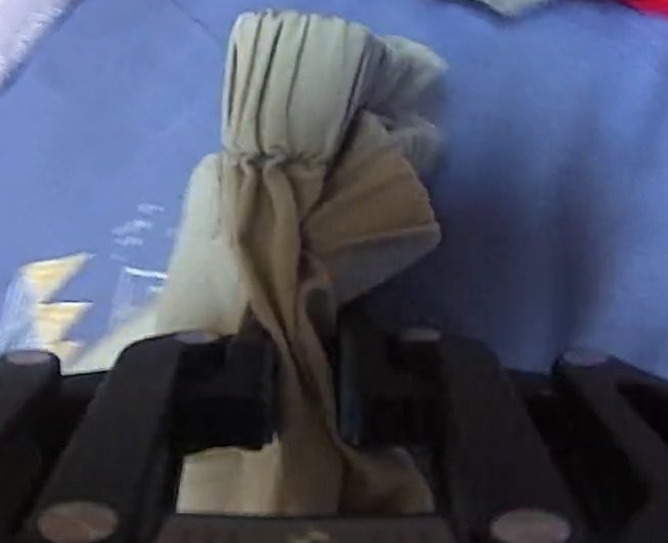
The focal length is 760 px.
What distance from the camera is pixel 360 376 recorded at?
0.100 m

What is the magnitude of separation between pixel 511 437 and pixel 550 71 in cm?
23.2

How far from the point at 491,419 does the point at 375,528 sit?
2.3cm

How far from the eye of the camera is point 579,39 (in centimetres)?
27.6

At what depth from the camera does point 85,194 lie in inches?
19.86

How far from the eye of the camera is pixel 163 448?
7.4cm

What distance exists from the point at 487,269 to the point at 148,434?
0.618 feet

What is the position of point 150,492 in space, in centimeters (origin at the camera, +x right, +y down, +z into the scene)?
(-1.6, 2.0, 6.7)

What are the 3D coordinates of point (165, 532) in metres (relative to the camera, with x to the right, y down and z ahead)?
(-0.014, 0.022, 0.061)

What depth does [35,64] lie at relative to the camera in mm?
799

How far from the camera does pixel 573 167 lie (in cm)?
24.7

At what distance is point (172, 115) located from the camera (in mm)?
485

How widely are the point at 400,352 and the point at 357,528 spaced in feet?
0.140

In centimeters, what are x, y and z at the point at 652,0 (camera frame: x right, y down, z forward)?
(11.2, -8.9, 23.9)

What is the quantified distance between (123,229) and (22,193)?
209 mm

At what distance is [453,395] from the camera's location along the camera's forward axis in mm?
85

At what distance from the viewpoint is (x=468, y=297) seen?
0.815 ft

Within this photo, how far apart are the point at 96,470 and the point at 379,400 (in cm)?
3.8
